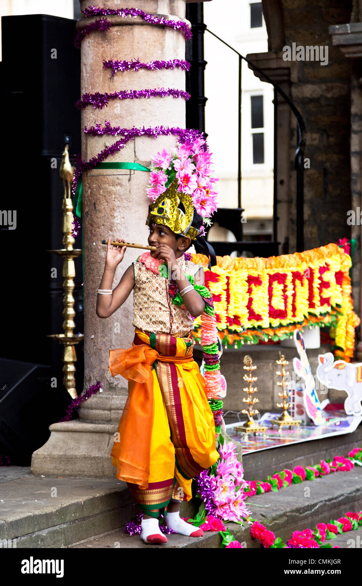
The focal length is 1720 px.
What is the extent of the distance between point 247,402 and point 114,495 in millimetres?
4058

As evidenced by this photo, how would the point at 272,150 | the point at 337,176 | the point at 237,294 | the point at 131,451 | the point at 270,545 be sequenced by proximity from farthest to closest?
the point at 272,150, the point at 337,176, the point at 237,294, the point at 270,545, the point at 131,451

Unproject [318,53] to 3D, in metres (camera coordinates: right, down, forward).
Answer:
(1.50, -2.60, 18.66)

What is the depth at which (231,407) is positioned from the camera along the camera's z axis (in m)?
14.3

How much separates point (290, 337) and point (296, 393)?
1.64 ft

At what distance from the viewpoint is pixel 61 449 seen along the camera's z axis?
958cm

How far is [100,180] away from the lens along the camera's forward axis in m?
9.59

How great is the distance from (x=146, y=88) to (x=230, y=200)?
32.8m

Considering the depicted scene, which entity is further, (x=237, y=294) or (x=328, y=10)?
(x=328, y=10)

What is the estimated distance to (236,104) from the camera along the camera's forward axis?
43.3 metres

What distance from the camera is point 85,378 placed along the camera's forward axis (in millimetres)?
10027

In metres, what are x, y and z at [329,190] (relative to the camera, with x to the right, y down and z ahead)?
(1.56, -1.08, 18.10)

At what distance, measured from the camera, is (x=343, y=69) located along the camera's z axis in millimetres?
18162

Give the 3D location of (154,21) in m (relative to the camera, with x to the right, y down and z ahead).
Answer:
(-0.15, -1.50, 9.47)

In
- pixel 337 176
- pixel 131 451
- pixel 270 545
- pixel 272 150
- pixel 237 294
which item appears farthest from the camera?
pixel 272 150

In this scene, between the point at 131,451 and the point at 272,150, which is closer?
the point at 131,451

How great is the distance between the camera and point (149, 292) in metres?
8.29

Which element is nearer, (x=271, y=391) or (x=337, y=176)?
(x=271, y=391)

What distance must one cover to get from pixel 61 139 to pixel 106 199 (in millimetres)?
3499

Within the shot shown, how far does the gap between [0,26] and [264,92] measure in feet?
82.4

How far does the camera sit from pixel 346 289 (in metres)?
14.8

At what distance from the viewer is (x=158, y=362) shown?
8.27m

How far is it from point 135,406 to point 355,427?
18.4 feet
